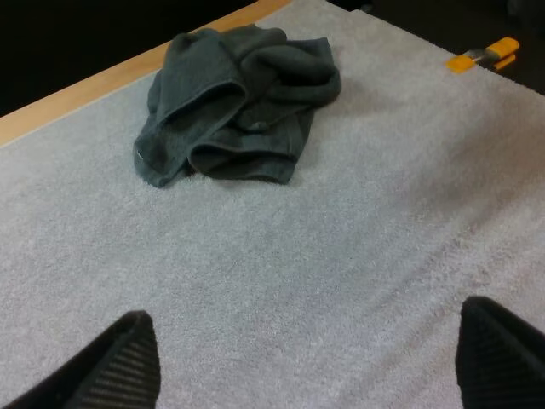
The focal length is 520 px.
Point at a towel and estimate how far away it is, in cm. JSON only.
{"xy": [234, 106], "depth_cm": 55.7}
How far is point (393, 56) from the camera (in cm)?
69.9
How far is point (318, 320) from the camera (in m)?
0.440
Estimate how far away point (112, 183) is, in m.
0.546
